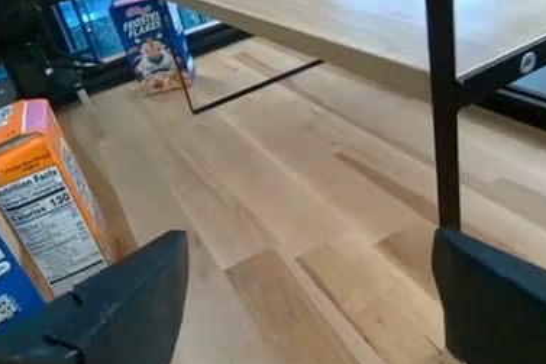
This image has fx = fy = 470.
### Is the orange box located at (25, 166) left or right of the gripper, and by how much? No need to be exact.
Something like 14 cm left.

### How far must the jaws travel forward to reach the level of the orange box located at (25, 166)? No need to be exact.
14 cm more.

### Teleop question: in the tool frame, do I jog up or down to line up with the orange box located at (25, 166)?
You'd move down.

